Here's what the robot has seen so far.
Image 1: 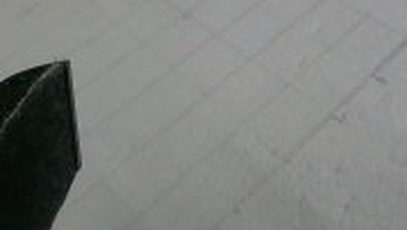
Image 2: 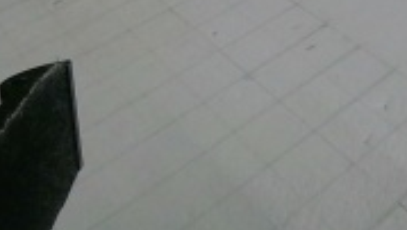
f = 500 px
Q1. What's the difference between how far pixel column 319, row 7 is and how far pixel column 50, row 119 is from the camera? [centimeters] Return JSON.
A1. {"value_cm": 14.1}

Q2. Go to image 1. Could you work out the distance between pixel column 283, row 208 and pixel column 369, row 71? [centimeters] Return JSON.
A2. {"value_cm": 6.3}

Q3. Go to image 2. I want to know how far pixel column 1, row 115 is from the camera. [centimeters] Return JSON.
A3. {"value_cm": 7.8}

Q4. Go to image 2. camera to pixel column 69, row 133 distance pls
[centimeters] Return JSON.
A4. {"value_cm": 10.0}

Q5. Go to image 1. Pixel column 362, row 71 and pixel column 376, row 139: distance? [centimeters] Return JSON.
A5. {"value_cm": 2.9}

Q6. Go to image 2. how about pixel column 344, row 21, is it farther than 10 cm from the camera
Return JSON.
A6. {"value": true}

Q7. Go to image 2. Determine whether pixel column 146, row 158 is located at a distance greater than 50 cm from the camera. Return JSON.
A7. {"value": false}

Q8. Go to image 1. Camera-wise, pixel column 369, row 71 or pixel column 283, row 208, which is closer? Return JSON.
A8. {"value": "pixel column 283, row 208"}

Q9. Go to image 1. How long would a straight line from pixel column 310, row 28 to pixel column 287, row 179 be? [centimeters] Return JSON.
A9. {"value_cm": 6.8}

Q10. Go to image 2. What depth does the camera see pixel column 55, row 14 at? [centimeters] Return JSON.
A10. {"value_cm": 24.6}

